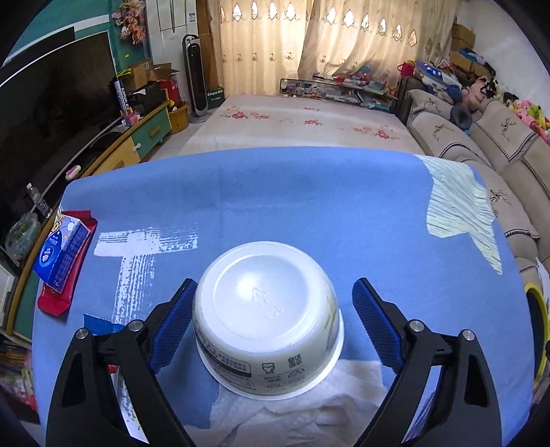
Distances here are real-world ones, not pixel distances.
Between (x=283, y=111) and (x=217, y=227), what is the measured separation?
69.16 inches

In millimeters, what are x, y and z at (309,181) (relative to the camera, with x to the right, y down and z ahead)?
(33, -41, 187)

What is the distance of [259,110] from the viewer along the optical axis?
5.365ft

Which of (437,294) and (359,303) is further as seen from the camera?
(437,294)

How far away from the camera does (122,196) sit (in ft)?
0.59

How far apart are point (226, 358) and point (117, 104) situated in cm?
191.9

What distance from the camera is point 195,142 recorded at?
1347 millimetres

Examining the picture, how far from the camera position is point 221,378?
9.4 cm

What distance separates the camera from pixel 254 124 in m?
1.45

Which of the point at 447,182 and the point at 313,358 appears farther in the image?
the point at 447,182

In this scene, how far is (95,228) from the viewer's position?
0.17 meters

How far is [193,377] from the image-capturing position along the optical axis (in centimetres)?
9.9

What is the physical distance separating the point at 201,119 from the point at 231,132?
71.3 centimetres

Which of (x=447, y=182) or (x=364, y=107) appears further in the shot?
(x=364, y=107)

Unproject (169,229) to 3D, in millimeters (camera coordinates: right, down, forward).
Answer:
(-89, 2, 165)

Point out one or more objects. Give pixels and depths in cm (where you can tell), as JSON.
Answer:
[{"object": "TV cabinet", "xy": [148, 131], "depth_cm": 135.0}, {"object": "crumpled white tissue", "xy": [309, 413]}, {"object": "blue tissue pack", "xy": [62, 254]}, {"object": "blue tablecloth", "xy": [275, 206], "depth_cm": 17.6}, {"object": "blue wrapper", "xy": [96, 323]}, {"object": "upside-down white plastic bowl", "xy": [268, 309], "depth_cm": 7.5}]

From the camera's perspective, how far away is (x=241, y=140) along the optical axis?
50.85 inches

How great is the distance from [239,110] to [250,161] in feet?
5.93
